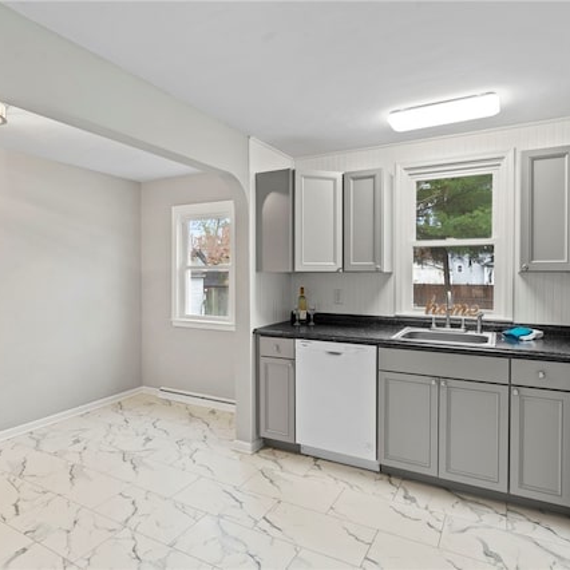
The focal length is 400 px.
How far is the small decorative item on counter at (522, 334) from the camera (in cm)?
266.2
